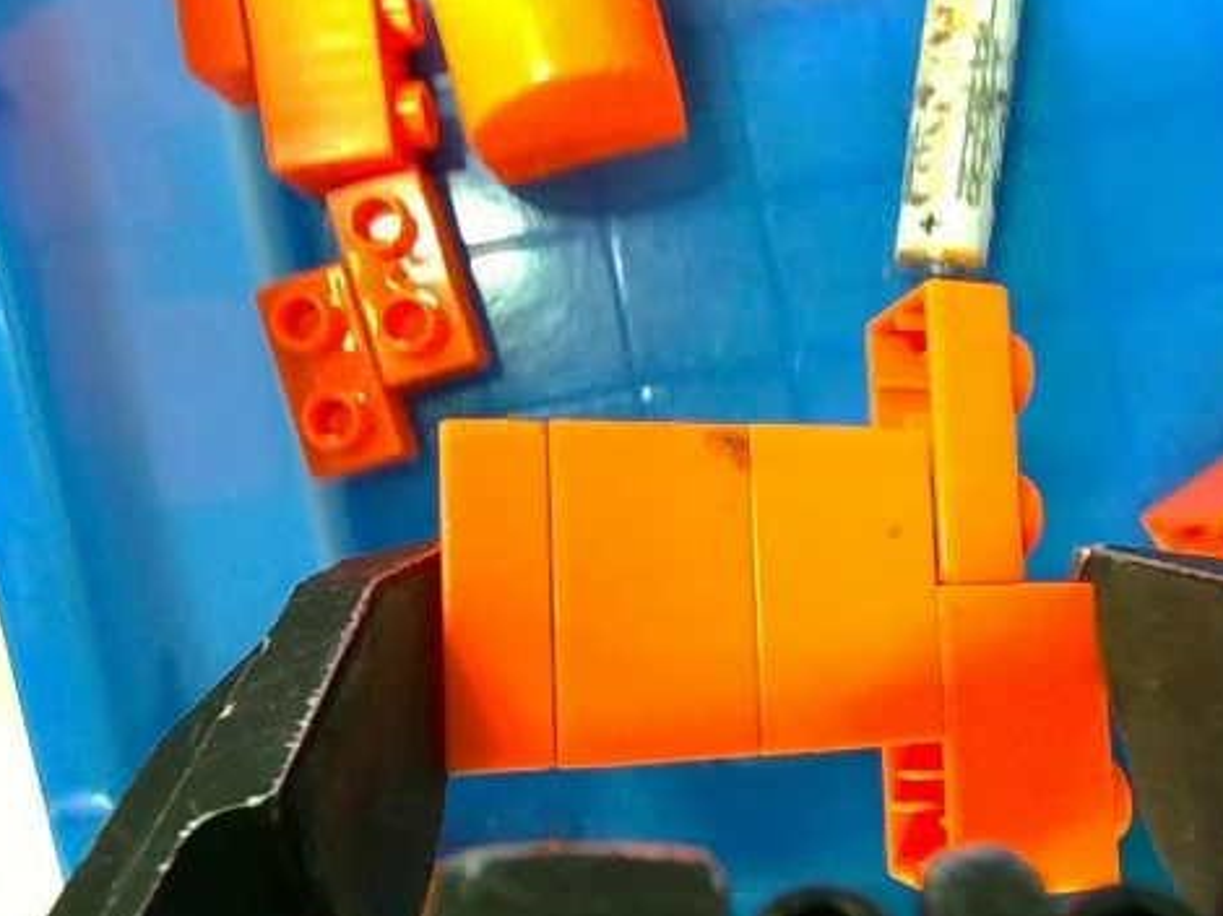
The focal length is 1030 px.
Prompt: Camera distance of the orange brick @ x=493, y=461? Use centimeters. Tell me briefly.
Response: The distance between the lens and the orange brick @ x=493, y=461 is 9.0 cm.

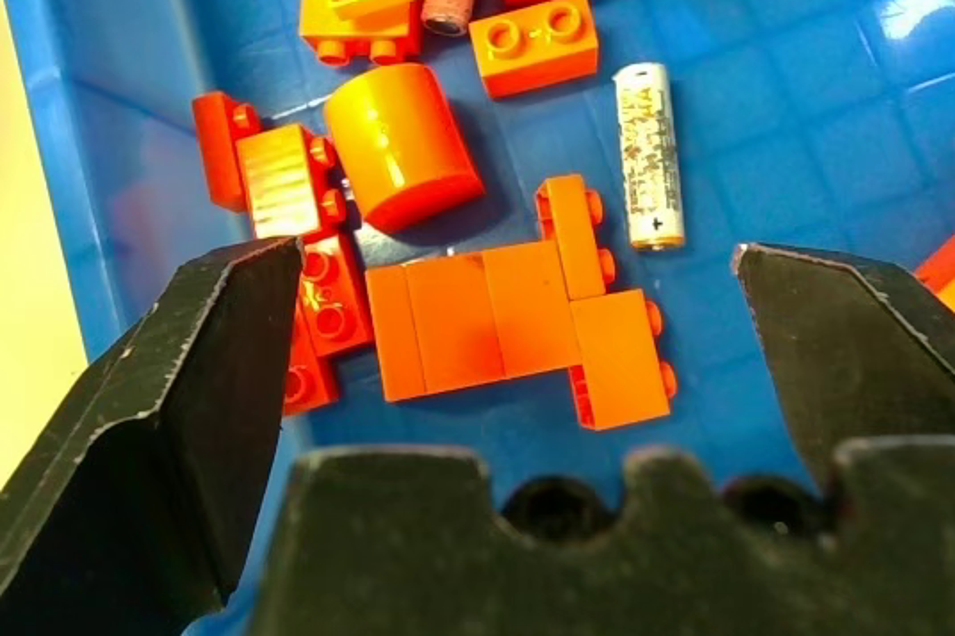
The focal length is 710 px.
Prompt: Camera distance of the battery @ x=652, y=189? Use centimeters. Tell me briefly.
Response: The distance between the lens and the battery @ x=652, y=189 is 15.7 cm.

